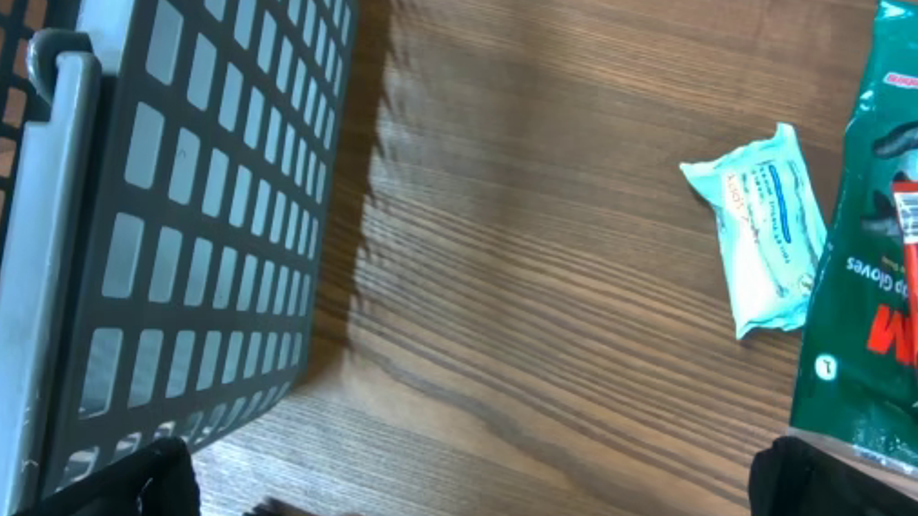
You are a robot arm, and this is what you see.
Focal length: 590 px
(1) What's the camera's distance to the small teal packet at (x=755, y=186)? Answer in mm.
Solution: 362 mm
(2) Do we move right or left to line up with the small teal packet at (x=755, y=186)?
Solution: right
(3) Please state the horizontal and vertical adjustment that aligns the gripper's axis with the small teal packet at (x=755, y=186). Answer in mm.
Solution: right by 168 mm, down by 46 mm
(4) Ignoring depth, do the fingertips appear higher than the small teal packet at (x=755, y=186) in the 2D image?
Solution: no
